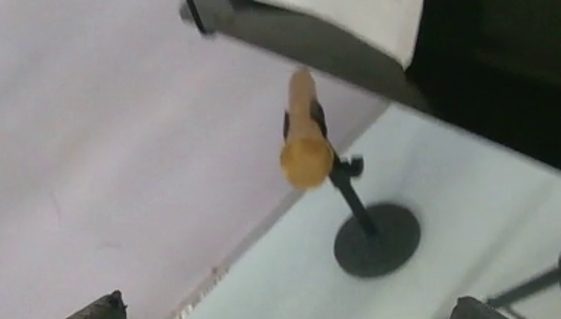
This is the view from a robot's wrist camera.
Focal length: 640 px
Query: Which one is more in the foreground, the point at (489, 202) or the point at (425, 55)? Reply in plain English.
Result: The point at (425, 55) sits closer.
Query: What distance is the point at (552, 228) from the camera at in centimetres? Reply in plain English.
Result: Roughly 69.6cm.
Query: Which is further off, the point at (375, 215) or the point at (525, 246)? Reply in plain English.
Result: The farther one is the point at (375, 215).
Query: does the point at (500, 168) exceed 100cm in distance from the camera
Result: no
Query: Does the gap between the lens and the point at (166, 224) exceed 120cm?
Result: no
